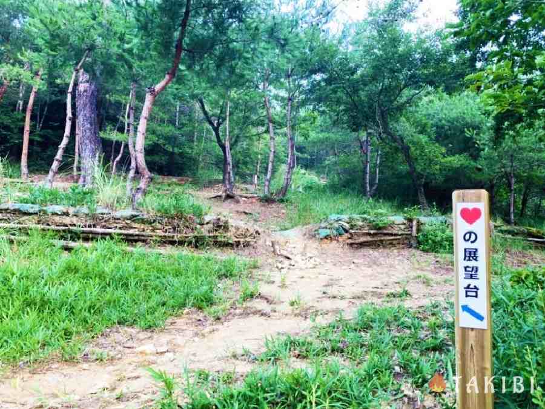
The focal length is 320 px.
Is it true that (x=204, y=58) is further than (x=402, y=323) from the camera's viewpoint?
Yes

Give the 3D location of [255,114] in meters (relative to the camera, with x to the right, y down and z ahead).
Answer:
(-0.57, -3.09, 10.91)

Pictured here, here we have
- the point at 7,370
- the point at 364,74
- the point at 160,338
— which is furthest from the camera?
the point at 364,74

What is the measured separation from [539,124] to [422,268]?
303cm

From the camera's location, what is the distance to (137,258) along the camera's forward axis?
3.96m

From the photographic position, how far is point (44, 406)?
176cm

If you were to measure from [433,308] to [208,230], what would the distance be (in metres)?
3.35

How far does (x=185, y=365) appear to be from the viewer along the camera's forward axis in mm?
2078

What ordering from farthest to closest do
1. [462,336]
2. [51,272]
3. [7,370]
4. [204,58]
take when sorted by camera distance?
[204,58] > [51,272] > [7,370] > [462,336]

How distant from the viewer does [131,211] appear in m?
4.85

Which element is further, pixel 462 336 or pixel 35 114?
pixel 35 114

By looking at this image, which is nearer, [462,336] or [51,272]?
[462,336]

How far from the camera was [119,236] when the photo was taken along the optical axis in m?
4.51

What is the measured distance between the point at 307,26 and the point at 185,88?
4.27 meters

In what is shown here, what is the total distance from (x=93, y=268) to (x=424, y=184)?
37.1 ft

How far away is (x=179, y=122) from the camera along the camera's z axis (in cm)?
1568

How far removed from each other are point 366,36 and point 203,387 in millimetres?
9948

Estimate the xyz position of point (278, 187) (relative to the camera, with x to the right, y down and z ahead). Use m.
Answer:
(0.28, -0.74, 13.84)

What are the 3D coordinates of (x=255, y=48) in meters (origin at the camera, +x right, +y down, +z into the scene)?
(-0.29, -2.68, 5.45)

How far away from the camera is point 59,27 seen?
5.45 metres

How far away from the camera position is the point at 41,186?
5.86 metres

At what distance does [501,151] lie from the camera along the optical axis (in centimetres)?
838

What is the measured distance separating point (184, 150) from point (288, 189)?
5590 millimetres
